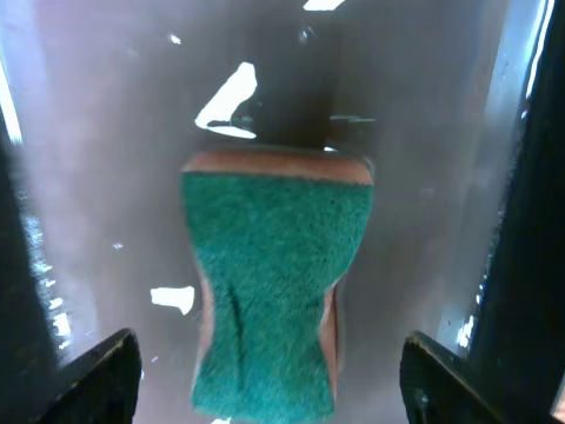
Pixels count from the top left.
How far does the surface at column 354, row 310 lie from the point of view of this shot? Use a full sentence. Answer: The depth of the surface at column 354, row 310 is 15.2 cm.
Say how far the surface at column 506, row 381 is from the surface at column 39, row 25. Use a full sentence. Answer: The distance separating the surface at column 506, row 381 and the surface at column 39, row 25 is roughly 19.6 cm.
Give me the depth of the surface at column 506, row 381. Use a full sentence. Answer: The surface at column 506, row 381 appears at a camera distance of 13.9 cm.
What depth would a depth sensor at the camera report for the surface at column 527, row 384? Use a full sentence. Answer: From where the picture was taken, the surface at column 527, row 384 is about 13.0 cm away.
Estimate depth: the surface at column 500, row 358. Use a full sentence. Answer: In this image, the depth of the surface at column 500, row 358 is roughly 14.1 cm.
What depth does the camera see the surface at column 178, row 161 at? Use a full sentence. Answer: The estimated depth of the surface at column 178, row 161 from the camera is 13.0 cm.
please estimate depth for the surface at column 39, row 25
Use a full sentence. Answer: The distance from the camera to the surface at column 39, row 25 is 11.3 cm.
